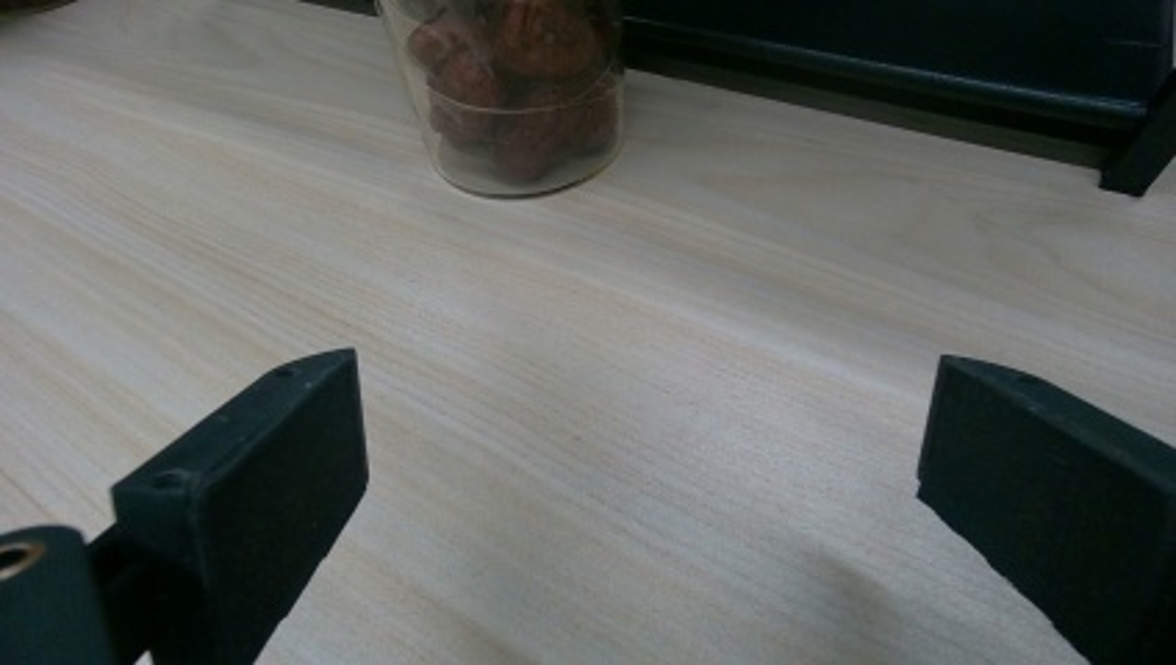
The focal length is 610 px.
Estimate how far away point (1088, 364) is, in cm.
13.3
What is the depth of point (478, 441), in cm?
13.2
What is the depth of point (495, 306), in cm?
15.8
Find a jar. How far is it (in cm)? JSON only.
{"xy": [511, 73], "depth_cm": 16.0}
